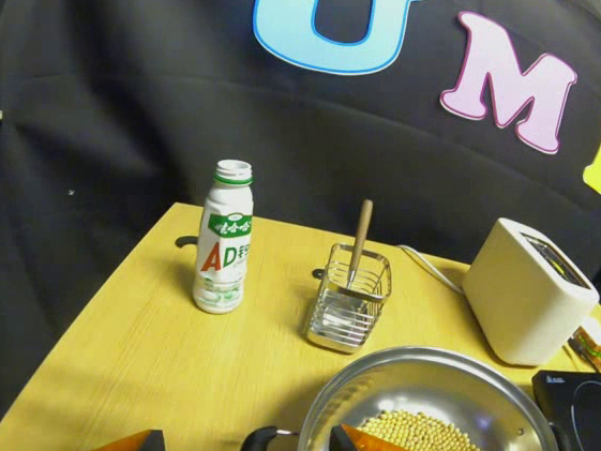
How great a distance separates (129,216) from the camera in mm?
680

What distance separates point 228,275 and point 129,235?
1.463 ft

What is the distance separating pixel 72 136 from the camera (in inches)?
22.30

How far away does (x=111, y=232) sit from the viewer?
68.4 centimetres

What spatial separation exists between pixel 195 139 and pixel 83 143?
0.235 m

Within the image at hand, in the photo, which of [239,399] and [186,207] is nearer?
[239,399]

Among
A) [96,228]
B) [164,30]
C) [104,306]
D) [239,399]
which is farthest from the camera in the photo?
[96,228]

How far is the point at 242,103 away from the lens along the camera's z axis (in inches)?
24.76

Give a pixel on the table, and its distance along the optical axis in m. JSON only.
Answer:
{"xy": [162, 358], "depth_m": 0.305}

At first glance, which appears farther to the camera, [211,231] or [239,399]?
[211,231]

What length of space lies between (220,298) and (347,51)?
564 millimetres

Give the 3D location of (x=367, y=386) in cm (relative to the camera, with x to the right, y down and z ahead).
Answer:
(7.0, 16.8, 28.7)

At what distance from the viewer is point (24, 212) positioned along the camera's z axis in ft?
1.824

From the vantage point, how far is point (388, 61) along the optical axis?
0.606 metres

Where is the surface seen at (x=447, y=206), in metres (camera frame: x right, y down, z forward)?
(0.337, -0.060, 0.738)

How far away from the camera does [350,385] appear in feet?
0.877

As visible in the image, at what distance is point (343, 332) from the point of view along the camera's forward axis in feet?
1.222

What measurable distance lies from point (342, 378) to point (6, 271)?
0.700m
